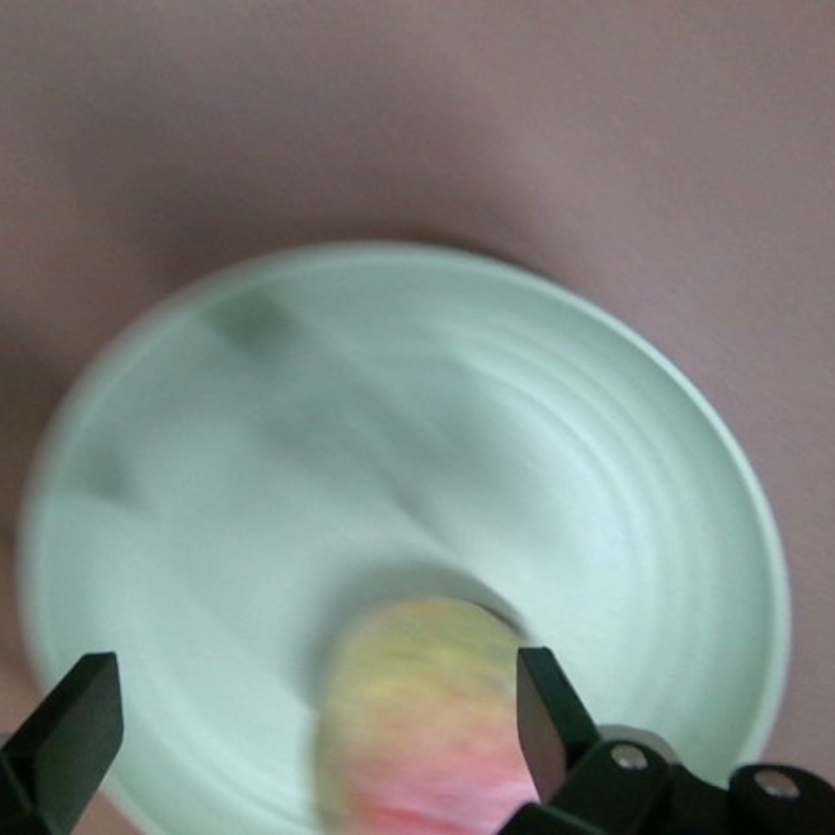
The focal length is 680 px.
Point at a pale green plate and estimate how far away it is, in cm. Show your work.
Position in the image: (343, 427)
Edge pixels: (21, 577), (756, 483)
Span in the image = sqrt((756 - 21)**2 + (577 - 483)**2) = 741 px
Actual span ~ 21.7 cm
Depth = focal length * actual span / span in the image = 680 * 21.7 / 741 = 19.9 cm
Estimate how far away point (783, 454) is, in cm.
19.4
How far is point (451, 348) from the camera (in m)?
0.19
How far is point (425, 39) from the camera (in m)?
0.18
